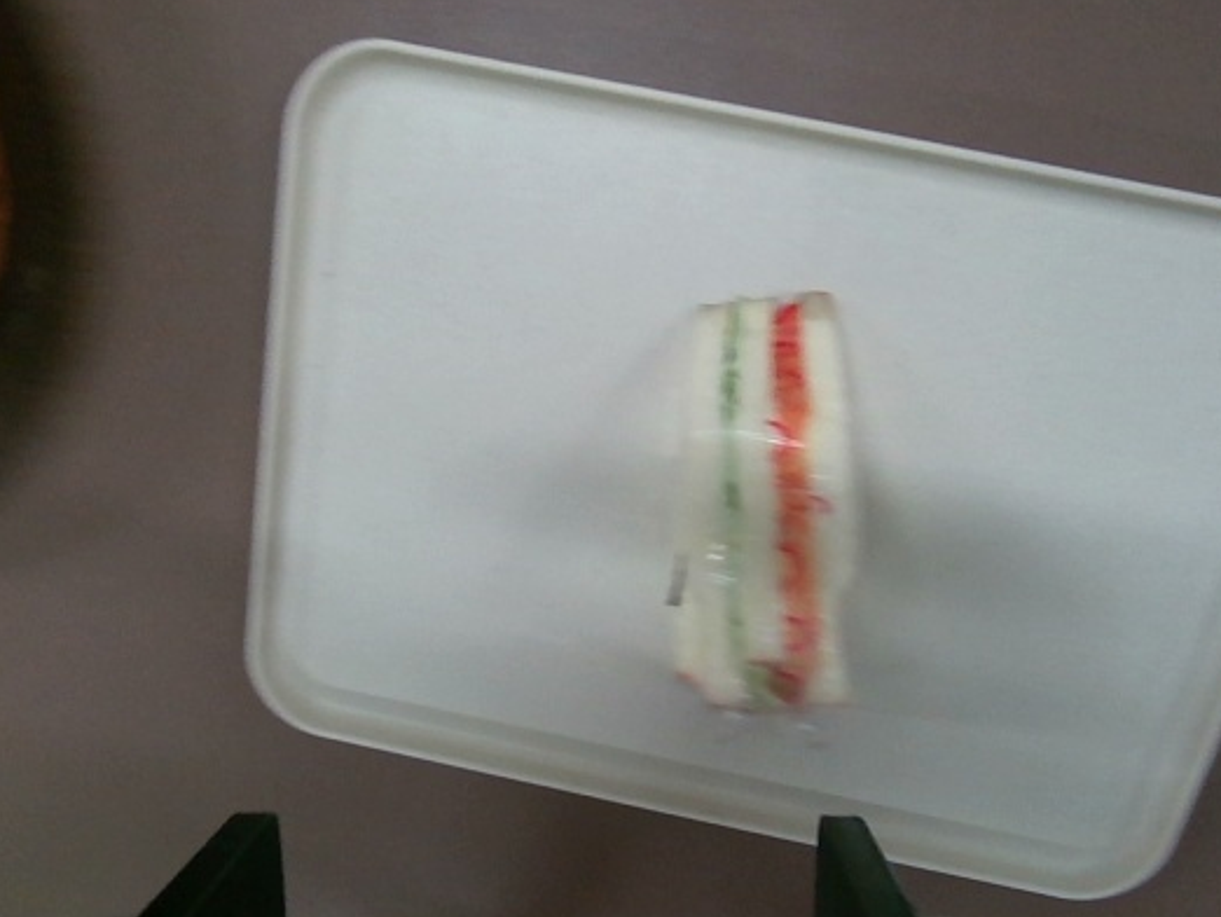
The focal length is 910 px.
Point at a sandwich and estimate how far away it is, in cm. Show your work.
Position in the image: (766, 515)
Edge pixels: (753, 710), (780, 297)
Size in pixels = √((780 - 753)² + (710 - 297)²) = 414 px
Real size ≈ 14.4 cm
Distance from the camera = focal length · real size / size in pixels = 910 · 14.4 / 414 = 31.7 cm
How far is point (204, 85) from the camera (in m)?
0.32
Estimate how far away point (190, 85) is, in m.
0.32
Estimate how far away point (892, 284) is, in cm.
31.5
